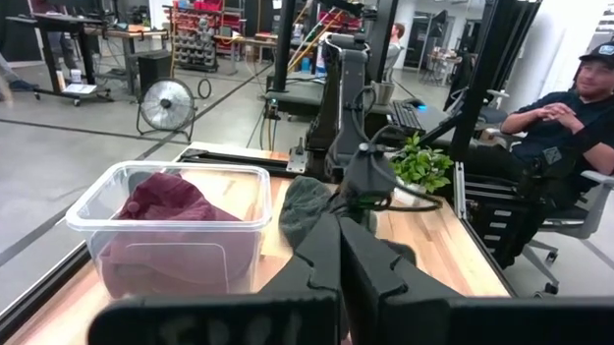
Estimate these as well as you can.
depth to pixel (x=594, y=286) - 1823 millimeters
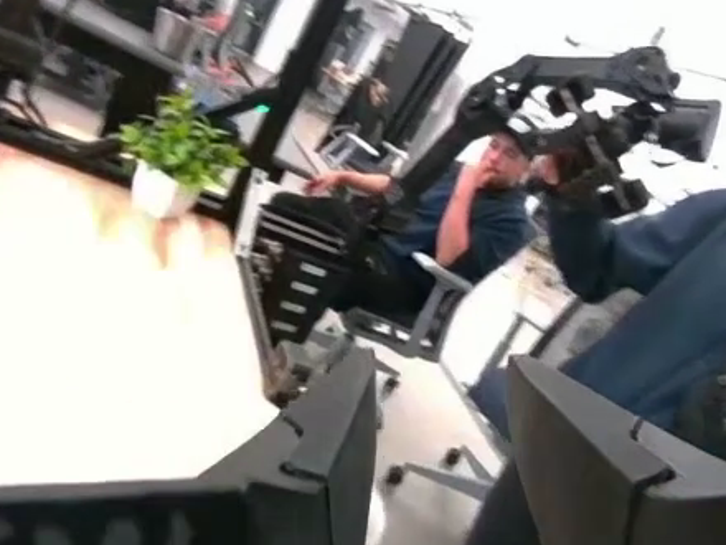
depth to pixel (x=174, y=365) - 515 millimeters
